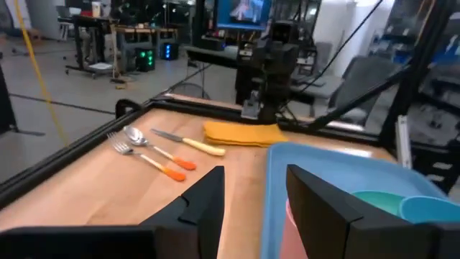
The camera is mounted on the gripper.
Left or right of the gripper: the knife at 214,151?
Going by the photo, left.

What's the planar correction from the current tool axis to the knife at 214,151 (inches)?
Shift 2.0 inches left and 6.5 inches down.

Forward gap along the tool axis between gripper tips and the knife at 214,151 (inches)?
About 15.0 inches.

